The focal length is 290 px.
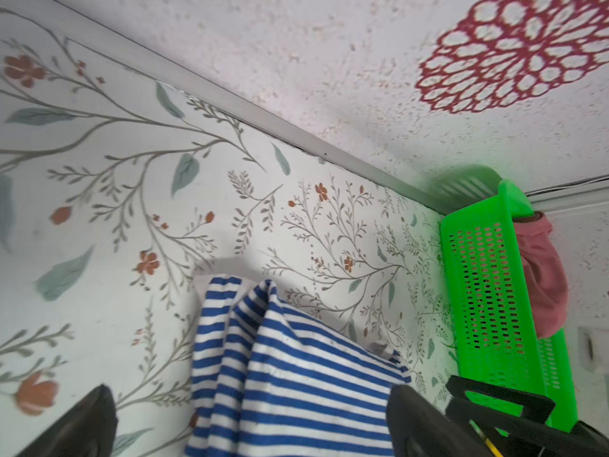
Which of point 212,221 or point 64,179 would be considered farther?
point 212,221

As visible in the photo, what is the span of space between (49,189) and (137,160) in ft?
0.154

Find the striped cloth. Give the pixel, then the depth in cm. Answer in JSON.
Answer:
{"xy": [283, 384], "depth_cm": 17.8}

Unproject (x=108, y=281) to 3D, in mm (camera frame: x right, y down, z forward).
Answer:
(-102, 26, 136)

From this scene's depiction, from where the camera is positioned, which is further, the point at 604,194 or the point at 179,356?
the point at 604,194

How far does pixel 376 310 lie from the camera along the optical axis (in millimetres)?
306

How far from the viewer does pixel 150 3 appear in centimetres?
17.9

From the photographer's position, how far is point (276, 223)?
230 mm

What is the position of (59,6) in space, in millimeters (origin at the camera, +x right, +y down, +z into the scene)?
(-142, -121, 152)

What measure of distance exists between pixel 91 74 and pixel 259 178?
122 mm

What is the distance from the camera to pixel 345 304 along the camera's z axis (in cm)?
27.3

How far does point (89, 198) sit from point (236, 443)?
146 millimetres

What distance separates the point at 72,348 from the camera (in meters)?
0.120

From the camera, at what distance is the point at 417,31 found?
0.772 feet

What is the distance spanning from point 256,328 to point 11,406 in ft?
0.397

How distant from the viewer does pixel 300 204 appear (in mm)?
256

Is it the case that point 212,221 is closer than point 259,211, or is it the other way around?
point 212,221

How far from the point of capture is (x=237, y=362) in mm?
165
